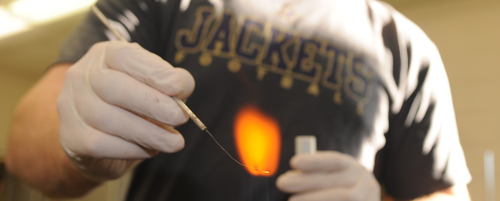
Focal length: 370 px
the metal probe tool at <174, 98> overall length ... 0.210 m
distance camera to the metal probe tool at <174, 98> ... 0.321 m
